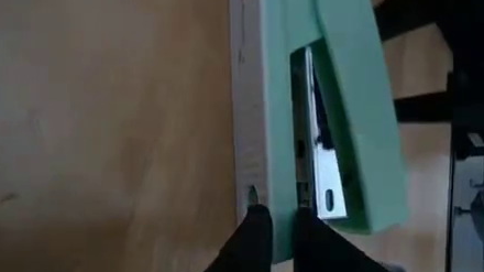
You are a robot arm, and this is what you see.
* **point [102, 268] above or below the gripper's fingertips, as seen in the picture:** below
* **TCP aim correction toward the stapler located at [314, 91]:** right by 13 millimeters, then up by 36 millimeters
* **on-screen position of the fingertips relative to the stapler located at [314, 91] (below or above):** below
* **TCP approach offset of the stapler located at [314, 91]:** 25 millimeters
